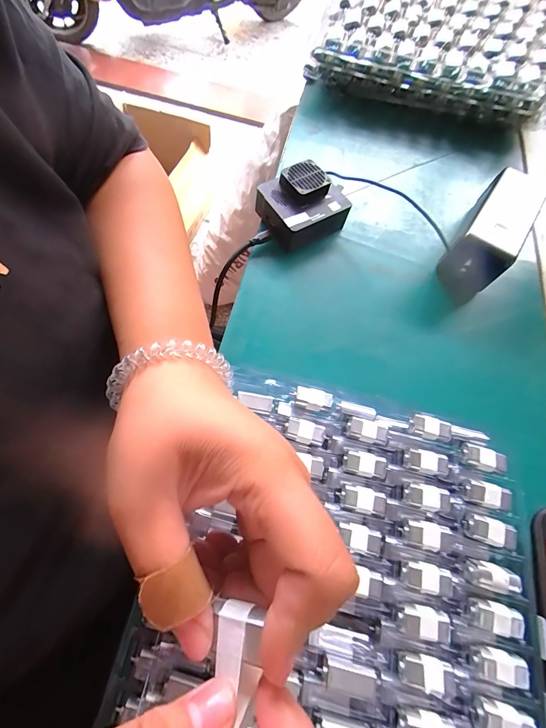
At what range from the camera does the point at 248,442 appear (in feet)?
0.415

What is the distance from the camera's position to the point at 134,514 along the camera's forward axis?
121 mm

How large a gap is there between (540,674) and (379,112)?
57.4cm

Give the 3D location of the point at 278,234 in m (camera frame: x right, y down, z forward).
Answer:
(0.004, -0.140, 0.355)

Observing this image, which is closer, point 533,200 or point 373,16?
point 533,200

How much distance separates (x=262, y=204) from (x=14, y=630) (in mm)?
362

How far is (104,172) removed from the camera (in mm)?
207

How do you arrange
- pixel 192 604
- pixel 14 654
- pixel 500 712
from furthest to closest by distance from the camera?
pixel 500 712, pixel 14 654, pixel 192 604

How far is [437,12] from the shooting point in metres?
0.489

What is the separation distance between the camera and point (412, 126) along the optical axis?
461 millimetres

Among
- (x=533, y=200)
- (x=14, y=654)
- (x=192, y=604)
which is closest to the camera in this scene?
(x=192, y=604)

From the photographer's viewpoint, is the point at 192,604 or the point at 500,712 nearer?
the point at 192,604

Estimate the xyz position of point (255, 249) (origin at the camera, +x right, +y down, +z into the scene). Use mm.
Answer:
(-21, -124, 355)

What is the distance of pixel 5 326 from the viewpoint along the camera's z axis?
0.138 meters

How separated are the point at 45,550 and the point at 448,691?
0.229 meters

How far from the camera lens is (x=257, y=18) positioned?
182.6 cm

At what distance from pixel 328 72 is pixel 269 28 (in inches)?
84.18

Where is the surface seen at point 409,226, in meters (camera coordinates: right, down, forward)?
(0.150, -0.158, 0.389)

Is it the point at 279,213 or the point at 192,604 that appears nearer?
the point at 192,604

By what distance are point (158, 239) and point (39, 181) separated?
6.8 centimetres

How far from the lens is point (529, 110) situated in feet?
1.467

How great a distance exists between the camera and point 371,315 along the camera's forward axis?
33.6 centimetres

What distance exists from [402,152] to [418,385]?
31.4cm
